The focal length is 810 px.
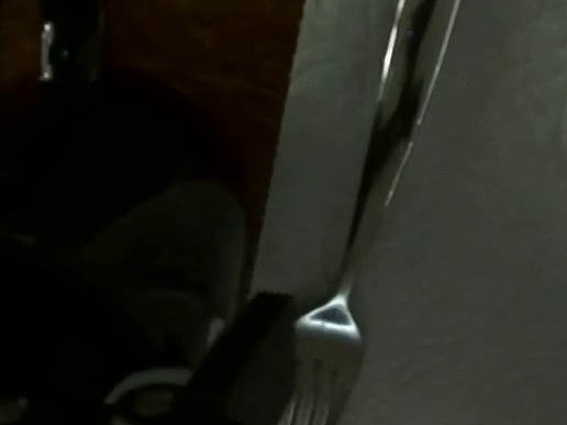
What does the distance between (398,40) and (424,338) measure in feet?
0.288

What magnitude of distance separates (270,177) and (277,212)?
0.010 m

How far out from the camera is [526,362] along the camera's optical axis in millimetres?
233

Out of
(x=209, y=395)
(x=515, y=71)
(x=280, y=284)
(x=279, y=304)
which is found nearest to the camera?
(x=209, y=395)

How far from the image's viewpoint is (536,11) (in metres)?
0.194

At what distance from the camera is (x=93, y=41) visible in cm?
18.8

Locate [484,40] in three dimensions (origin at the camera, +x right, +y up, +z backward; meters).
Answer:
(0.050, 0.043, -0.198)

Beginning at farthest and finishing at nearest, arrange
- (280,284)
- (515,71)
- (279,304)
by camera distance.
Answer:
(280,284) > (515,71) > (279,304)

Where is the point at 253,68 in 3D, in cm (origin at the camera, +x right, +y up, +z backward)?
(-0.8, 3.7, -20.7)

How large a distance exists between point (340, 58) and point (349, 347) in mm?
85

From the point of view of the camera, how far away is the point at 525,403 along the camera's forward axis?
0.239 metres

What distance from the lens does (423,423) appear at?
0.804 feet

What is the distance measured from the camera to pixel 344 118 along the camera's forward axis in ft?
0.684

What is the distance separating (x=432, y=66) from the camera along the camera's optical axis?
20.1 centimetres

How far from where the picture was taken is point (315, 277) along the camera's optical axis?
22.8 centimetres

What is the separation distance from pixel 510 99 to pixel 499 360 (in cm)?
7.9

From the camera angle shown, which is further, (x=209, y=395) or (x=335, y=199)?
(x=335, y=199)

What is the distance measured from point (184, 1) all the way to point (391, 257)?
8.8cm

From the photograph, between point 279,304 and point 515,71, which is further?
point 515,71

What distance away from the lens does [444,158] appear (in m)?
0.211

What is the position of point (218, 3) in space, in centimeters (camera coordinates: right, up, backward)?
(-1.6, 5.2, -20.1)

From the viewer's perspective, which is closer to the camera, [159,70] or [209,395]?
[209,395]
